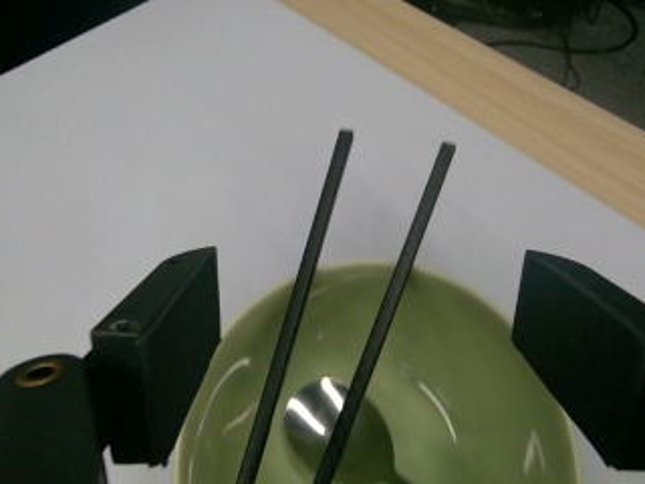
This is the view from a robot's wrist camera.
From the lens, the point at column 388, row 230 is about 25.2 cm away.
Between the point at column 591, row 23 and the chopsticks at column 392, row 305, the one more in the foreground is the chopsticks at column 392, row 305.
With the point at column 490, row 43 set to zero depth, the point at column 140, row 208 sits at -113.2 cm.
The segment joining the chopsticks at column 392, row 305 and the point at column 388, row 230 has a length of 9.2 cm.
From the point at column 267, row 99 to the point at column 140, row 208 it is 11.7 cm.
